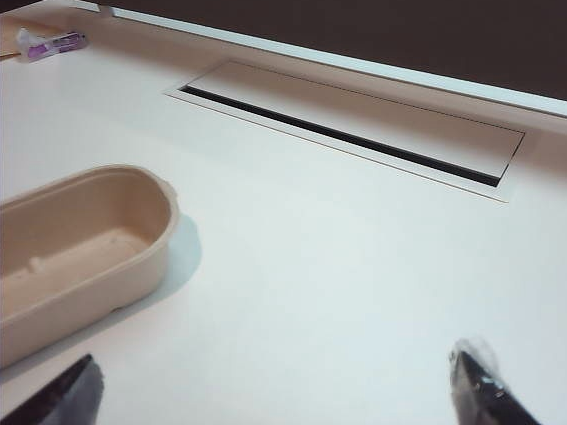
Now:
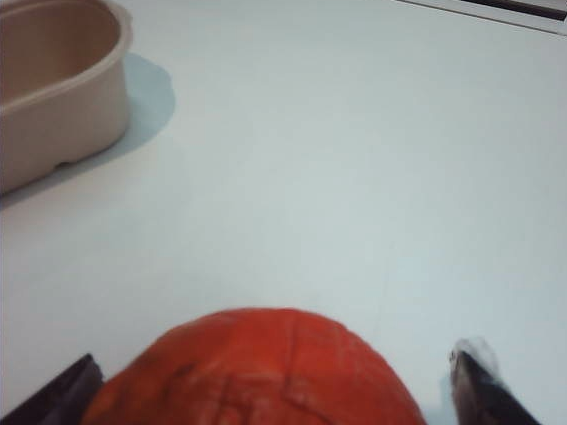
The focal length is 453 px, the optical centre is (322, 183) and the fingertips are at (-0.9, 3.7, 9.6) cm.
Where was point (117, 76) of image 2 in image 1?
[166, 243]
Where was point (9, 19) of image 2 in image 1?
[75, 187]
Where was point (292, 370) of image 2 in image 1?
out of view
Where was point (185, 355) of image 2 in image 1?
out of view
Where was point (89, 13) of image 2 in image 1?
[141, 185]
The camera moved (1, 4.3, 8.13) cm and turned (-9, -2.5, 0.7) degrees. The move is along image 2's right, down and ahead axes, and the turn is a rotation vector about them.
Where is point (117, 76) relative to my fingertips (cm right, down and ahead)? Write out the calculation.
Match in image 1: (166, 243)
Lens distortion: small
Without the rotation = (166, 243) rotated by (9, 2.5, -0.7) degrees = (189, 173)
Parallax in y = 173 − 76 = 97 px
Pixels from centre = 173 − 183 = -10 px
Depth = (focal length × move down − pixels from centre × move ahead) / parallax = (453 × 4.3 − (-10) × 8.13) / 97 = (1947.9 − (-81.3)) / 97 = 2029.2 / 97 = 20.9 cm
Right of the camera = (x − centre x) × depth / focal length = (117 − 322) × 20.9 / 453 = -9.5 cm
Down from the camera = (y − centre y) × depth / focal length = (76 − 183) × 20.9 / 453 = -4.9 cm
From the fingertips = (right, down, depth) − fingertips = (-9.5, -4.9, 20.9) − (-0.9, 3.7, 9.6) = (-8.6, -8.6, 11.3) cm
Between the fingers? no
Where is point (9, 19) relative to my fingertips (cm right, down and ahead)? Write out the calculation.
Match in image 1: (75, 187)
Lens distortion: small
Without the rotation = (75, 187) rotated by (9, 2.5, -0.7) degrees = (97, 119)
Parallax in y = 119 − 19 = 100 px
Pixels from centre = 119 − 183 = -64 px
Depth = (focal length × move down − pixels from centre × move ahead) / parallax = (453 × 4.3 − (-64) × 8.13) / 100 = (1947.9 − (-520.32)) / 100 = 2468.22 / 100 = 24.7 cm
Right of the camera = (x − centre x) × depth / focal length = (9 − 322) × 24.7 / 453 = -17.1 cm
Down from the camera = (y − centre y) × depth / focal length = (19 − 183) × 24.7 / 453 = -8.9 cm
From the fingertips = (right, down, depth) − fingertips = (-17.1, -8.9, 24.7) − (-0.9, 3.7, 9.6) = (-16.2, -12.6, 15.1) cm
Between the fingers? no
